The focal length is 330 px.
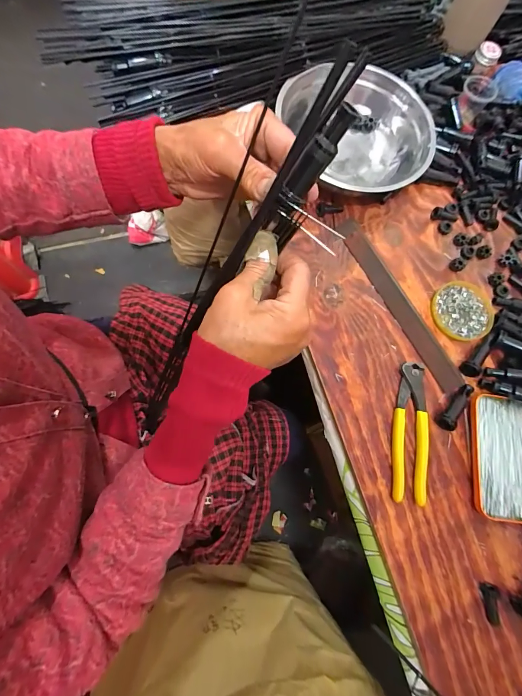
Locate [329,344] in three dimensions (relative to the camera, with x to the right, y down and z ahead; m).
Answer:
(0.089, -0.004, 0.433)

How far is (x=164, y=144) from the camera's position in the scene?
0.887 feet

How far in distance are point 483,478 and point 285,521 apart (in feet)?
2.636

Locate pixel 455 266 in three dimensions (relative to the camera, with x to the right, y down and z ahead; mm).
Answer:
(280, -118, 480)

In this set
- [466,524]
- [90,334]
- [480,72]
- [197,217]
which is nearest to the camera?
[466,524]

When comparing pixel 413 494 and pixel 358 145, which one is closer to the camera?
pixel 413 494

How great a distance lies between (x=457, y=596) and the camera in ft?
1.235

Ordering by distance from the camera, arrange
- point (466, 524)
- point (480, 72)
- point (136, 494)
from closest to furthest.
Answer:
point (136, 494), point (466, 524), point (480, 72)

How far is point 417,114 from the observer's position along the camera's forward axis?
48.7 centimetres

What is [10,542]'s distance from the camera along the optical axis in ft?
0.611

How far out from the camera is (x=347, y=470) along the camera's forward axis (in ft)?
1.359

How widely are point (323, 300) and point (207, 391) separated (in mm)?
268

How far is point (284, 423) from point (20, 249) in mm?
1101

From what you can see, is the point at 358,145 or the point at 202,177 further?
the point at 358,145

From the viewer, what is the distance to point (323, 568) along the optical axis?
0.995 m

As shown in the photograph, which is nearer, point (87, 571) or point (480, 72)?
point (87, 571)

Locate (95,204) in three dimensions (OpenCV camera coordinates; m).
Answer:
(-0.156, -0.135, 0.315)

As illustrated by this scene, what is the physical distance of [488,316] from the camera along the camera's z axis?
0.467 metres

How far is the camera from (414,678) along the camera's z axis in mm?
381

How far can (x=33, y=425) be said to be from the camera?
24.3 cm

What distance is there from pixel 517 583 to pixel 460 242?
44.3 centimetres

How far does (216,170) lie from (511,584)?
536 mm

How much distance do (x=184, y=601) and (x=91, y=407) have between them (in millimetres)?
669
